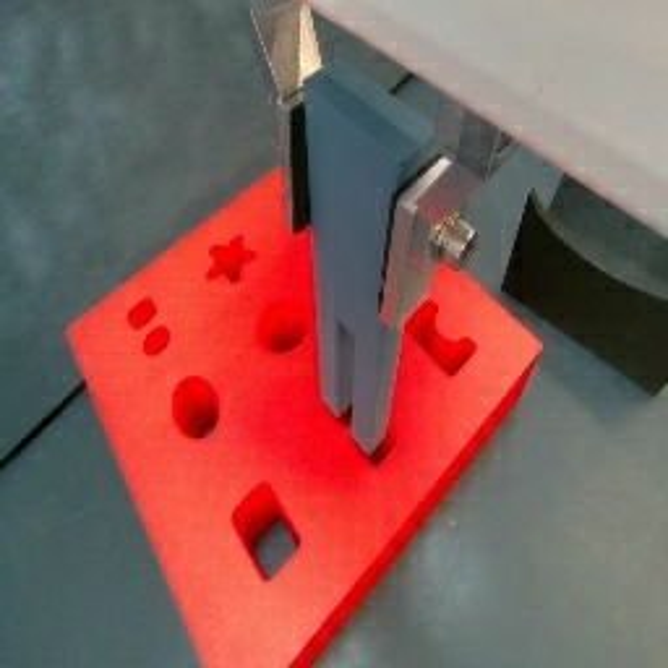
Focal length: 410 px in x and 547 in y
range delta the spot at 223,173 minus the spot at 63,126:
2.4 inches
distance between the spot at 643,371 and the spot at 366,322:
9.5 inches
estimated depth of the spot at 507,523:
10.0 inches
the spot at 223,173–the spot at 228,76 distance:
2.7 inches
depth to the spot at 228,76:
14.8 inches
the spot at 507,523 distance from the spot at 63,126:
15.2 inches
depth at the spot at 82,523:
10.9 inches
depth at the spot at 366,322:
6.2 inches
